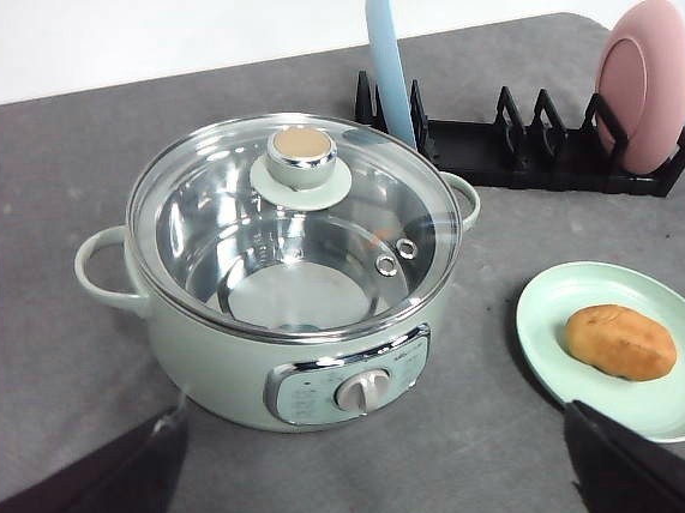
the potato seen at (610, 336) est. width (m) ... 0.06
